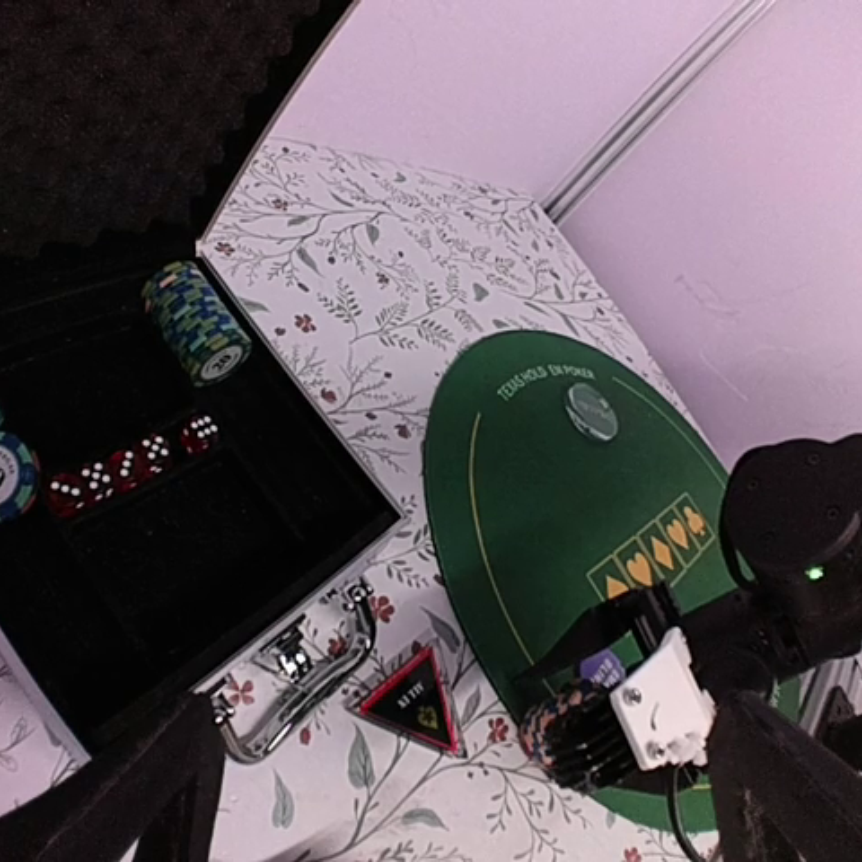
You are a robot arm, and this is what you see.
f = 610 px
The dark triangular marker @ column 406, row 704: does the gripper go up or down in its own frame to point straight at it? Down.
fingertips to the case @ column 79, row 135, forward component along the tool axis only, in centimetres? 17.3 cm.
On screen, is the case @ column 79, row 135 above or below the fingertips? Above.
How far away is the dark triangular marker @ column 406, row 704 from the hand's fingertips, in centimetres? 21.5 cm.
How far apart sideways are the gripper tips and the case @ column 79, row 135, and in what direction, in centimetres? 16.3 cm to the left.
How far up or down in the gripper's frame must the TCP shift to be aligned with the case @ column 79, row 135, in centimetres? 10.9 cm up.
